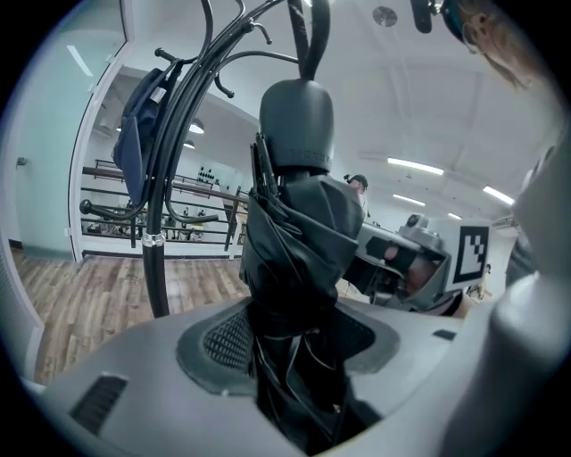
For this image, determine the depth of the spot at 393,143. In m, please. 2.523 meters
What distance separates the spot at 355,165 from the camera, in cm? 394.1 centimeters
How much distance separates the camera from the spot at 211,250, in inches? 76.6 inches
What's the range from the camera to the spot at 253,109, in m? 1.500 meters
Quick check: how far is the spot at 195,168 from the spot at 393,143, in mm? 7323 millimeters
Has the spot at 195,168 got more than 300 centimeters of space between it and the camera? yes
